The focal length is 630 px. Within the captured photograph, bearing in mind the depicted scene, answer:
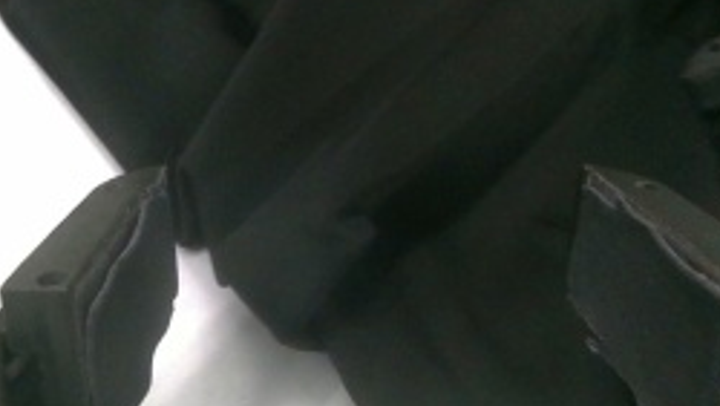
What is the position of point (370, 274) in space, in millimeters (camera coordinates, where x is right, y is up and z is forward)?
(2, -15, 135)

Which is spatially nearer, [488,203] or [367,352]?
[367,352]

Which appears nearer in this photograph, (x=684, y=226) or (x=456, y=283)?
(x=684, y=226)

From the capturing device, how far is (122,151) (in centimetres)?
15.7

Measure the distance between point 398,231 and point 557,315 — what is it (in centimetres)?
3.9

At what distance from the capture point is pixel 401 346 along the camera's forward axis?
131 mm

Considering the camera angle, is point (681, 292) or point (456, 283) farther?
point (456, 283)

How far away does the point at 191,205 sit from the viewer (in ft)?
0.47

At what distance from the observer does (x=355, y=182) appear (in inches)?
5.30

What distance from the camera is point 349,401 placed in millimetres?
135

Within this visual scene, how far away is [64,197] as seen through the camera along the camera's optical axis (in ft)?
0.48

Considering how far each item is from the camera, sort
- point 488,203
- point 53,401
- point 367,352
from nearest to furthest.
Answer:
point 53,401, point 367,352, point 488,203

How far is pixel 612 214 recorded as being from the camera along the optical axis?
91 mm

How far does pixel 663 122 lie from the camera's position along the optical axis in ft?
0.56

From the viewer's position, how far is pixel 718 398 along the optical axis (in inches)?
2.83

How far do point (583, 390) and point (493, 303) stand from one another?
2.4cm

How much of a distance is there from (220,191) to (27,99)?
0.206 ft

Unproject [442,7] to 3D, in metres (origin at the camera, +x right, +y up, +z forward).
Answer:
(0.022, 0.053, 0.167)

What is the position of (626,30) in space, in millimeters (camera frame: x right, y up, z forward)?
(71, 47, 171)

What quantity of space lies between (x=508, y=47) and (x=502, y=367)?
79 mm

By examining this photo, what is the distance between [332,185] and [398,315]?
3.1 cm

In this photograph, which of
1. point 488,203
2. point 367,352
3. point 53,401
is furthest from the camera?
point 488,203

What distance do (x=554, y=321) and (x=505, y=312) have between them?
0.035ft
